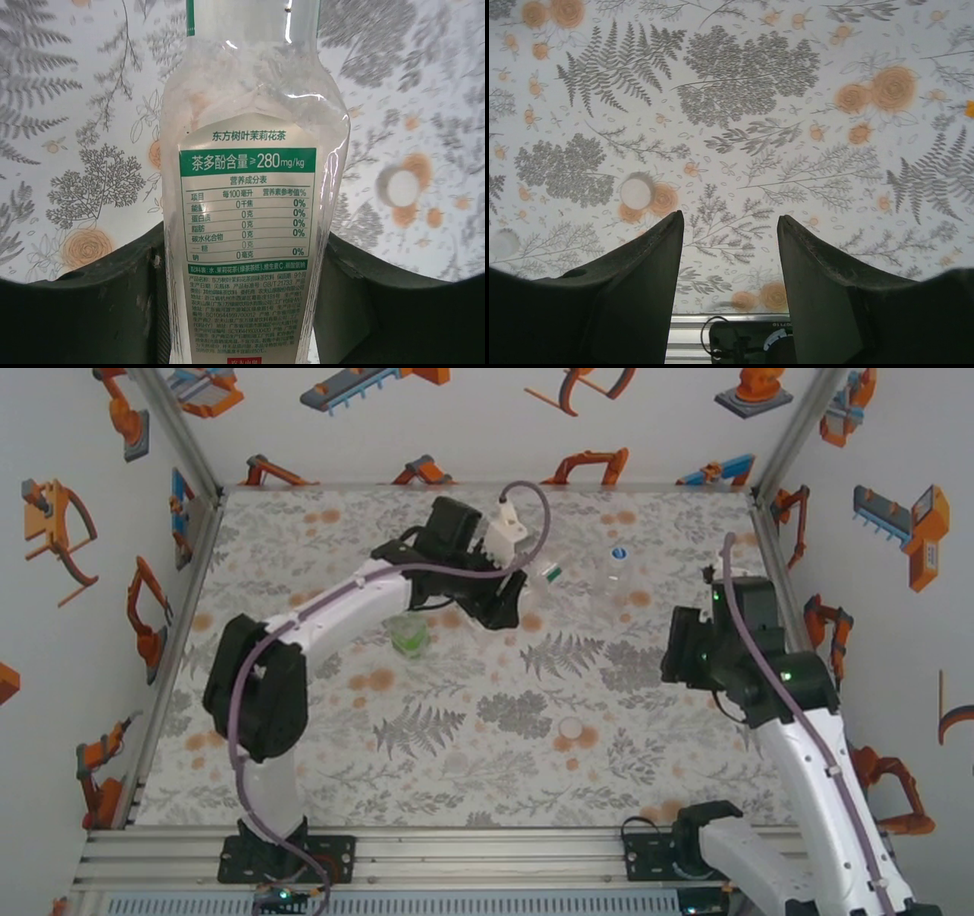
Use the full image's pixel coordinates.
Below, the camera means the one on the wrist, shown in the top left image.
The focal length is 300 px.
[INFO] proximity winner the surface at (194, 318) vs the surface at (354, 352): The surface at (354, 352).
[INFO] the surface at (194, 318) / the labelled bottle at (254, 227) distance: 37 mm.
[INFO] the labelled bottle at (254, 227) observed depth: 89 mm.
